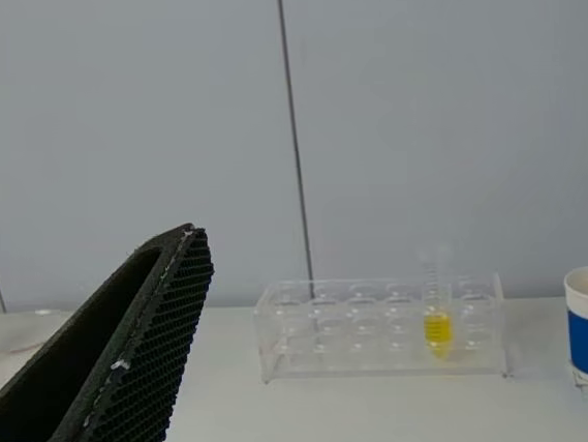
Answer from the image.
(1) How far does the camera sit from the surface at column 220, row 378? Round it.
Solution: 67 cm
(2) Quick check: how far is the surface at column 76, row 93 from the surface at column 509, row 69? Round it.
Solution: 48 cm
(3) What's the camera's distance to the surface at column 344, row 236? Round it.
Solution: 80 cm
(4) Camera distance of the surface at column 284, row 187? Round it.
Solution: 79 cm
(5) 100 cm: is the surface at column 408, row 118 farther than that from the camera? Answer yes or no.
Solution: no
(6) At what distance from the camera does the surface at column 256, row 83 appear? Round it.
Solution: 76 cm
